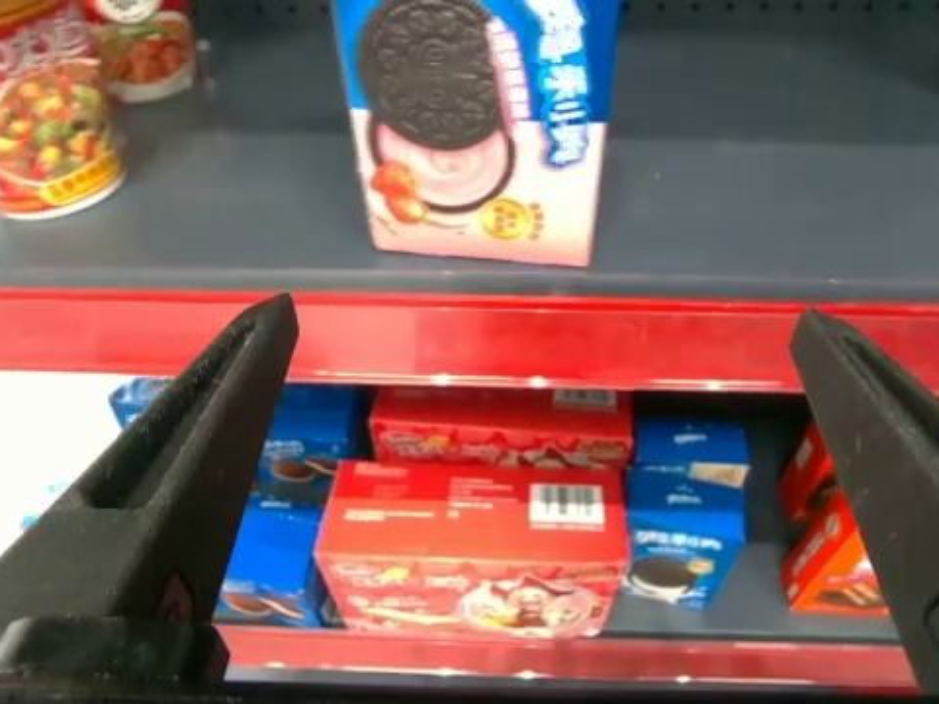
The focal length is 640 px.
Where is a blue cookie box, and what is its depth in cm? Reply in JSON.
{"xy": [685, 511], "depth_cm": 53.3}
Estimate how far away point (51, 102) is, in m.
0.292
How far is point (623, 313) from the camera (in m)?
0.264
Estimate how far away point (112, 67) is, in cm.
37.4
